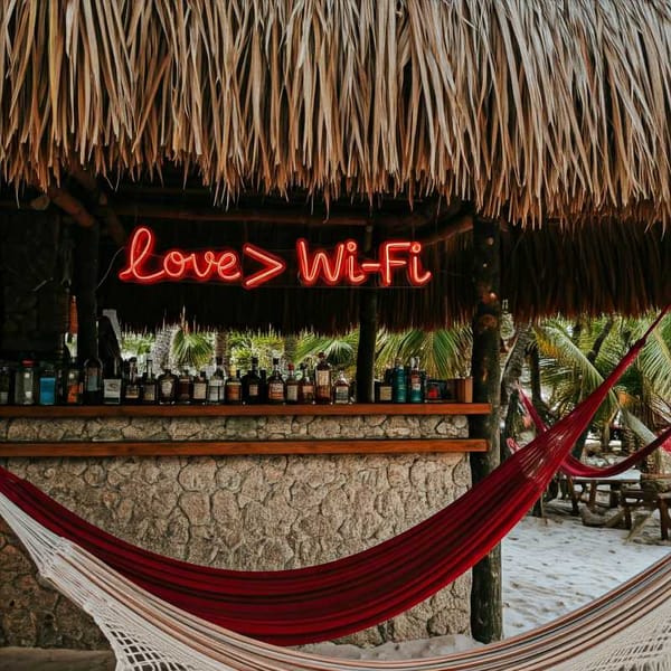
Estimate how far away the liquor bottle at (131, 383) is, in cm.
239.5
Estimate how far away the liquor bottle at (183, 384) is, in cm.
249.6
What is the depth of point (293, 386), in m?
2.50
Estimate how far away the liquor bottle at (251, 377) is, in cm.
253.7
